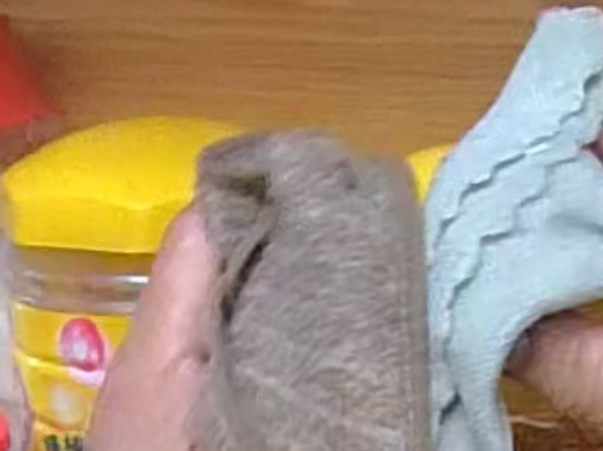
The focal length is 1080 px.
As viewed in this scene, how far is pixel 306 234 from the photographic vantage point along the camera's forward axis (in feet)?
0.899

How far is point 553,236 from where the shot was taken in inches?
10.37

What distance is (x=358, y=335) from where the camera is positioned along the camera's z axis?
0.265m

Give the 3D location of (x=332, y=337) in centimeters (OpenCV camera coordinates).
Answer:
(0.7, 2.7, 26.4)

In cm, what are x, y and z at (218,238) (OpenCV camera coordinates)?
(-2.4, 0.4, 30.9)

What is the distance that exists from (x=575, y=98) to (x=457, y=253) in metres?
0.065

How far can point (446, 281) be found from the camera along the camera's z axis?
267mm

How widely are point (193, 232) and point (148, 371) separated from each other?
0.044m

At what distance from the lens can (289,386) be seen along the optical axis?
0.272 meters

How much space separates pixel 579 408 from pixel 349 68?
0.287 m

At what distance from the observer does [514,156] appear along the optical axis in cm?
28.6

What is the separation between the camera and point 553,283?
9.84 inches

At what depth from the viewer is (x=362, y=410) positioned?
0.260 metres

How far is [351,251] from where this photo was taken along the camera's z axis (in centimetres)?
27.3

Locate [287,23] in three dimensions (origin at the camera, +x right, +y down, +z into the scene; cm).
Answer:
(-0.7, -9.9, 53.3)

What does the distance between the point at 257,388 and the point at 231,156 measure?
0.240 ft

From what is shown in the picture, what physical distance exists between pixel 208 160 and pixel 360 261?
62 mm
